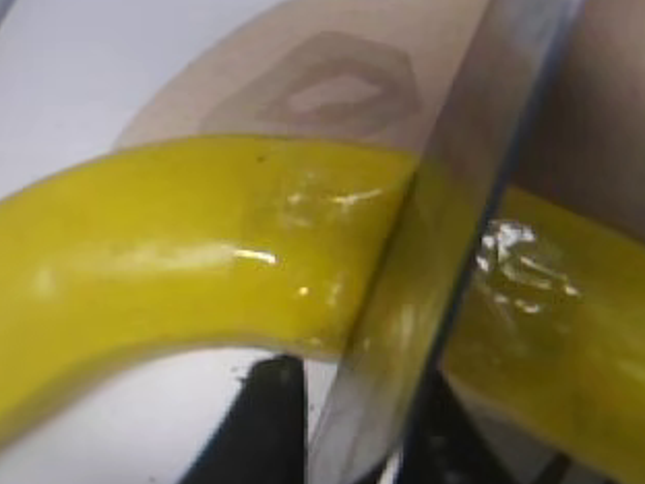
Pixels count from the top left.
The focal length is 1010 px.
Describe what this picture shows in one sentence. A close-up of a shiny metal blade held across a curved yellow object that looks like a banana, with a pale surface behind it.
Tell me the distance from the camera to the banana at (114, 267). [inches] The banana at (114, 267) sits about 5.7 inches away.
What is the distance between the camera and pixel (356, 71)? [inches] Looks like 6.8 inches.
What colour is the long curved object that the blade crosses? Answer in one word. Yellow
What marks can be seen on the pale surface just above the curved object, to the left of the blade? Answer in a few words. A darker, ring-like patch
